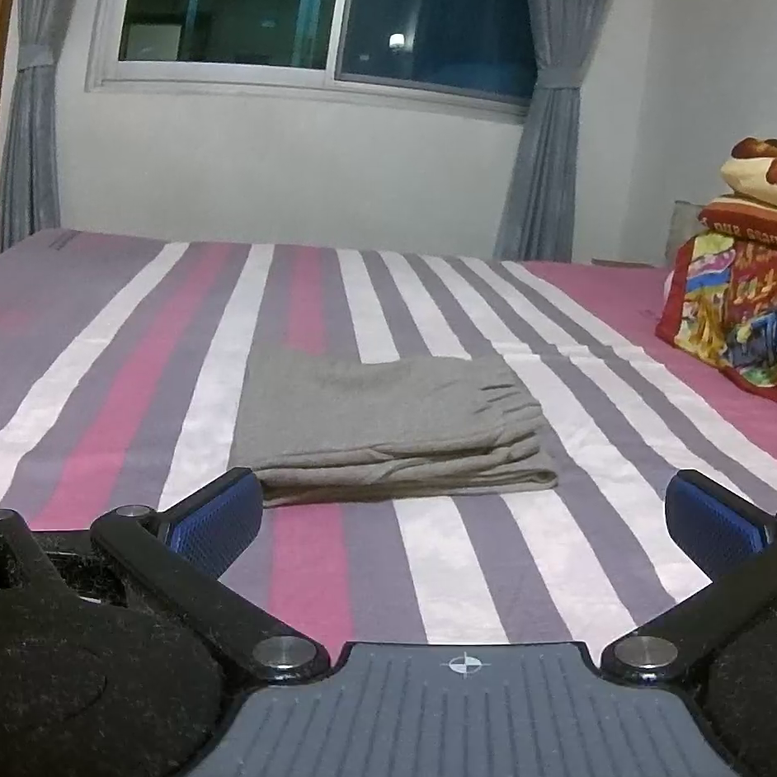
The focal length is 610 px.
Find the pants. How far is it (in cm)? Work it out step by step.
Position in the image: (388, 420)
Opposite edges: (236, 422), (542, 440)
Apparent size = √((542 - 236)² + (440 - 422)²) = 307 px
True size ≈ 33.8 cm
Distance from the camera = focal length × true size / apparent size = 610 × 33.8 / 307 = 67.2 cm
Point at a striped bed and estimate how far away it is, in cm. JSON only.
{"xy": [79, 382], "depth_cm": 64.5}
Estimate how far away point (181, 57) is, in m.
1.781
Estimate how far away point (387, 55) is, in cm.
203.0
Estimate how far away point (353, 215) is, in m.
2.122
